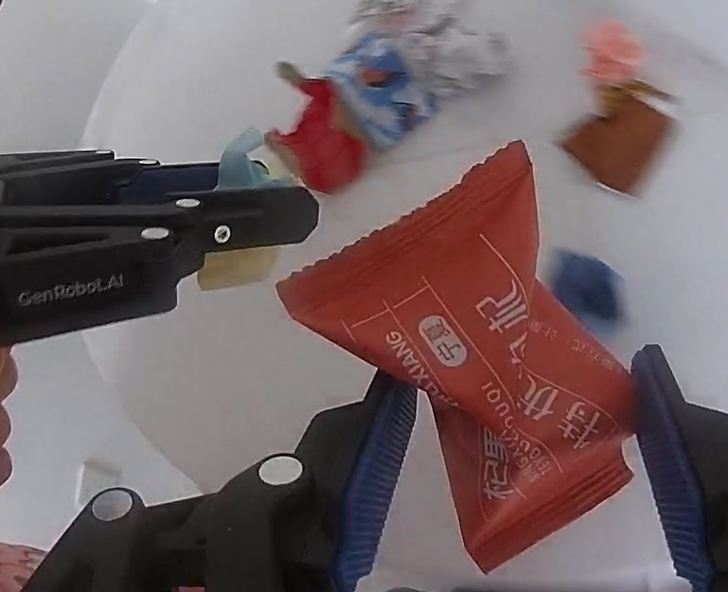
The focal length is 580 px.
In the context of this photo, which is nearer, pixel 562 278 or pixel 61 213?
pixel 61 213

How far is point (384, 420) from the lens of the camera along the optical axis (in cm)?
10.1

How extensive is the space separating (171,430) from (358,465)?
322mm

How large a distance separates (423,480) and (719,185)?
0.688ft

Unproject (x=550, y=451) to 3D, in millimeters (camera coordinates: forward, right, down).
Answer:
(111, 36, 32)

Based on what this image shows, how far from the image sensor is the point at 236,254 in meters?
0.20

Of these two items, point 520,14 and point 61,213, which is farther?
point 520,14

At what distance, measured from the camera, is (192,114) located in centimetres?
55.4

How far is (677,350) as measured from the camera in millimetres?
232

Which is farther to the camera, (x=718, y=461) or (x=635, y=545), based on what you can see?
(x=635, y=545)

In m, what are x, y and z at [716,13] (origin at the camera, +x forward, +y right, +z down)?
(0.295, 0.221, -0.183)

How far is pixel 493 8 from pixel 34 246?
1.273 feet

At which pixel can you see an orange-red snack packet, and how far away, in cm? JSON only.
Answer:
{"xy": [493, 340], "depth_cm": 11.1}

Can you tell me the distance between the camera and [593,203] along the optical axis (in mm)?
286

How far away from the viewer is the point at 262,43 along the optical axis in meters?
0.55

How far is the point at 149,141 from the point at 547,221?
17.57 inches

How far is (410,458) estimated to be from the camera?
279 mm

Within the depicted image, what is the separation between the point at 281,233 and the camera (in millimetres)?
191
